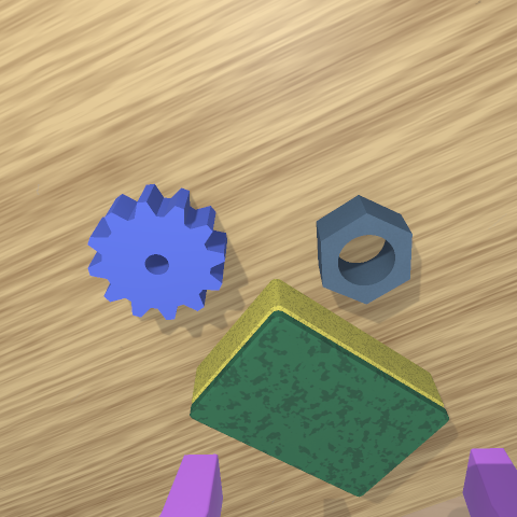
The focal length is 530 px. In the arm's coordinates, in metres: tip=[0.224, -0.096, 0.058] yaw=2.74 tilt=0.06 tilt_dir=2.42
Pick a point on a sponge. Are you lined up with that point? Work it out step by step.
Sponge: pixel (316, 392)
Spot straight below the gripper: (310, 280)
Offset right in the image ≈ 0.000 m
Offset up in the image ≈ -0.033 m
Image right, in the arm's axes = (cos(yaw), sin(yaw)) = (cos(2.74), sin(2.74)) = (-0.920, 0.391)
Image up, in the arm's axes = (-sin(yaw), cos(yaw)) = (-0.391, -0.920)
Move = offset right × image right + offset up × image up = 0.000 × (-0.920, 0.391) + (-0.033) × (-0.391, -0.920) = (0.013, 0.030) m
Target = tip + move = (0.224, -0.096) + (0.013, 0.030) = (0.237, -0.066) m
Distance to move = √(0.013² + 0.030²) = 0.033 m
Lined up (within 0.02 m)? 0.033 ≥ 0.02, so no
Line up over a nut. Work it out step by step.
Nut: pixel (369, 271)
Spot straight below the gripper: (310, 280)
Offset right in the image ≈ 0.022 m
Offset up in the image ≈ 0.007 m
Image right, in the arm's axes = (cos(yaw), sin(yaw)) = (cos(2.74), sin(2.74)) = (-0.920, 0.391)
Image up, in the arm's axes = (-sin(yaw), cos(yaw)) = (-0.391, -0.920)
Move = offset right × image right + offset up × image up = 0.022 × (-0.920, 0.391) + 0.007 × (-0.391, -0.920) = (-0.023, 0.002) m
Target = tip + move = (0.224, -0.096) + (-0.023, 0.002) = (0.201, -0.094) m
Distance to move = √((-0.023)² + 0.002²) = 0.023 m
Lined up already (within 0.02 m)? 0.023 ≥ 0.02, so no
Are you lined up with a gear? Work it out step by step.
Gear: pixel (165, 237)
Spot straight below the gripper: (310, 280)
Offset right in the image ≈ -0.049 m
Offset up in the image ≈ 0.029 m
Image right, in the arm's axes = (cos(yaw), sin(yaw)) = (cos(2.74), sin(2.74)) = (-0.920, 0.391)
Image up, in the arm's axes = (-sin(yaw), cos(yaw)) = (-0.391, -0.920)
Move = offset right × image right + offset up × image up = -0.049 × (-0.920, 0.391) + 0.029 × (-0.391, -0.920) = (0.034, -0.046) m
Target = tip + move = (0.224, -0.096) + (0.034, -0.046) = (0.258, -0.142) m
Distance to move = √(0.034² + (-0.046)²) = 0.057 m
Lined up (within 0.02 m)? 0.057 ≥ 0.02, so no
